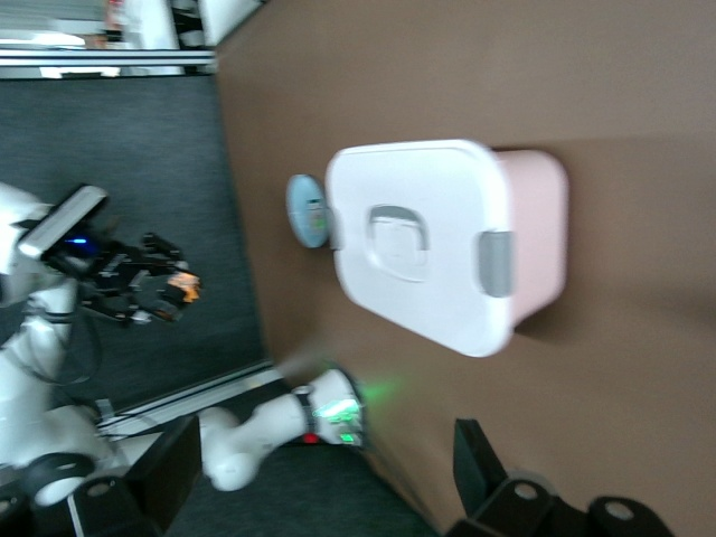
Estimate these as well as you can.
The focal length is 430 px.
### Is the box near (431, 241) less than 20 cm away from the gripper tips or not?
no

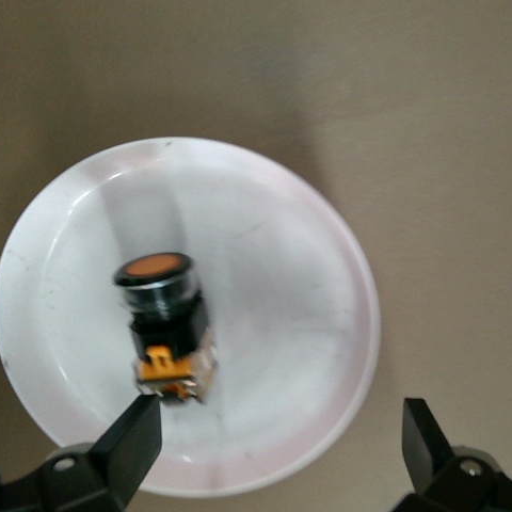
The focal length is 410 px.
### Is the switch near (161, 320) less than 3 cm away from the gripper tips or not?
no

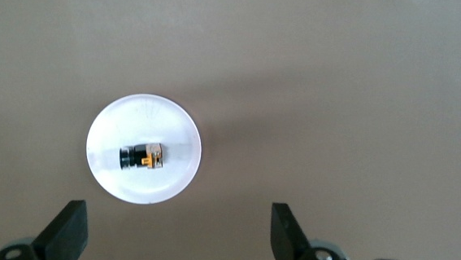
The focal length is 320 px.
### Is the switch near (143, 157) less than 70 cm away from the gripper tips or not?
yes

